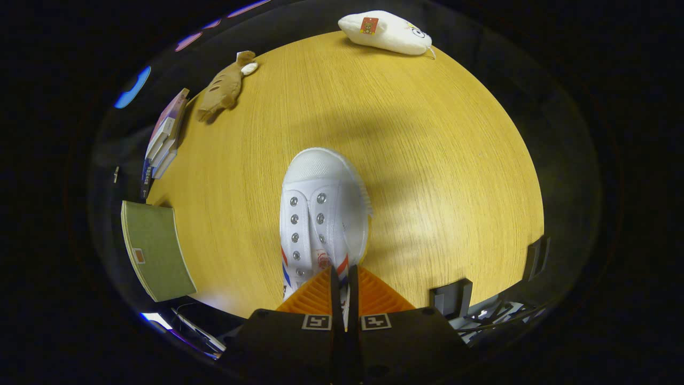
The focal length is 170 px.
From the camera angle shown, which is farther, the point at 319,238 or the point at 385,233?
the point at 385,233

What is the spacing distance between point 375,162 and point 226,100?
13.43 inches

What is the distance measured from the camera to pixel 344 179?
0.148m

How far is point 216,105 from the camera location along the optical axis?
0.781 feet

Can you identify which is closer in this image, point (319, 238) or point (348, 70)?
point (319, 238)

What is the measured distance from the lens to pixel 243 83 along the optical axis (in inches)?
10.68

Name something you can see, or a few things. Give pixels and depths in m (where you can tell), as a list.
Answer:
- white plush toy (387, 32)
- brown plush toy (222, 91)
- wooden table (427, 160): 0.190 m
- white canvas shoe (320, 208): 0.143 m

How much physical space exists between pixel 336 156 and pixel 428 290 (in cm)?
21.2

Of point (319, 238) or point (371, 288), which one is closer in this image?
point (371, 288)

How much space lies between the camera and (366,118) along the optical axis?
0.680ft

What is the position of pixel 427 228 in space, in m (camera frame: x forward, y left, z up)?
(0.184, -0.092, -0.038)

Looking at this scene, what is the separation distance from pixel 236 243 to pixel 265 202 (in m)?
0.098

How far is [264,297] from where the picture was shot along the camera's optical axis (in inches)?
8.63

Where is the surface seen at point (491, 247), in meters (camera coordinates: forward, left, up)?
(0.165, -0.191, -0.073)

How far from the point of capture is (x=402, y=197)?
193 mm

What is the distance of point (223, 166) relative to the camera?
0.249m

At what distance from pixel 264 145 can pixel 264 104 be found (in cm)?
10.8

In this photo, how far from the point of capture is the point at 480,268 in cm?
16.5
